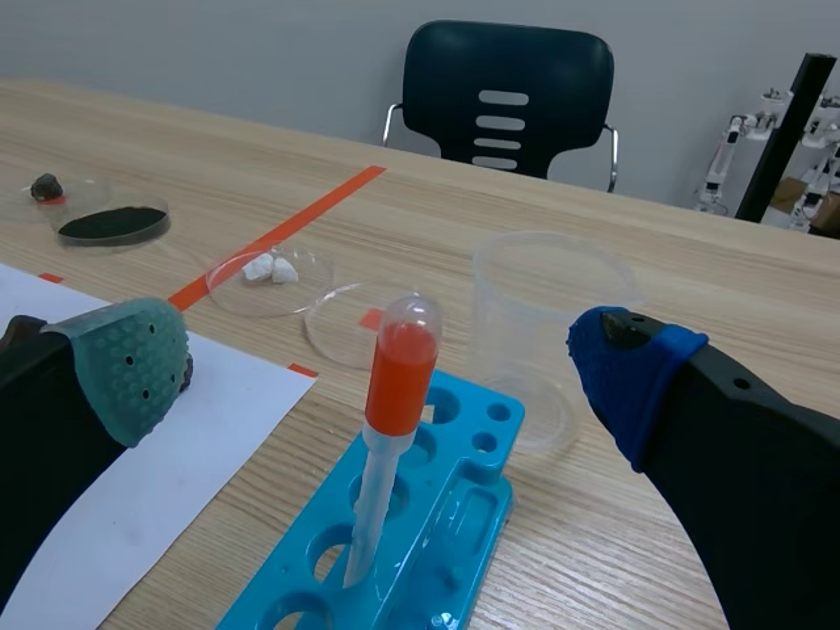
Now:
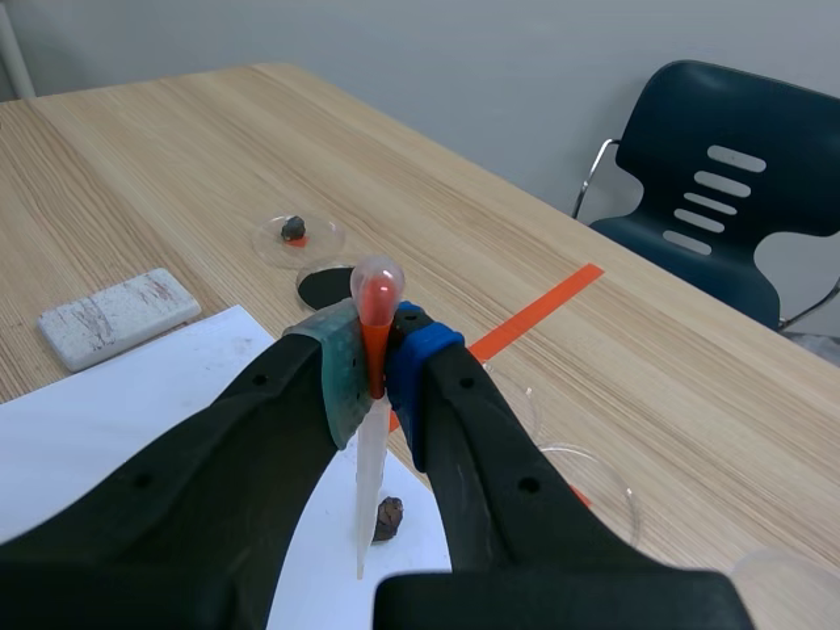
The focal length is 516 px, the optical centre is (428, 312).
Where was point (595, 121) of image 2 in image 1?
[377, 95]
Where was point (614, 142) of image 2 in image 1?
[398, 106]
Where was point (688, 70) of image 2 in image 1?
[437, 29]
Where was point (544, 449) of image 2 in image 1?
[340, 289]
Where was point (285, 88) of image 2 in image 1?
[29, 95]
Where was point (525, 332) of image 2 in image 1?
[314, 219]
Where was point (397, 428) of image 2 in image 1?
[183, 309]
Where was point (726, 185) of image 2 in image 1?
[504, 123]
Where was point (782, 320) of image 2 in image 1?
hidden
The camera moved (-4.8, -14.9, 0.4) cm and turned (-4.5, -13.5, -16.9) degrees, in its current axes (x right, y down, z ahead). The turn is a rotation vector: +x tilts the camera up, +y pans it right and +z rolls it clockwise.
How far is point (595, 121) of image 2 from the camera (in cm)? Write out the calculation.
Match in image 1: (377, 95)
Lens distortion: small
With the camera's turn undone = (377, 95) rotated by (4.5, 13.5, 16.9) degrees = (574, 54)
Shift in y = 54 − 121 = -67 px
Pixels from centre = 54 − 312 = -258 px
Depth = (focal length × move down − pixels from centre × move ahead) / shift = (516 × (-14.9) − (-258) × 0.4) / (-67) = (-7688.4 − (-103.2)) / (-67) = -7585.2 / (-67) = 113.2 cm
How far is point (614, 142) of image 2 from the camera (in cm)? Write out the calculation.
Match in image 1: (398, 106)
Lens distortion: small
With the camera's turn undone = (398, 106) rotated by (4.5, 13.5, 16.9) degrees = (592, 70)
Shift in y = 70 − 142 = -72 px
Pixels from centre = 70 − 312 = -242 px
Depth = (focal length × move down − pixels from centre × move ahead) / shift = (516 × (-14.9) − (-242) × 0.4) / (-72) = (-7688.4 − (-96.8)) / (-72) = -7591.6 / (-72) = 105.4 cm
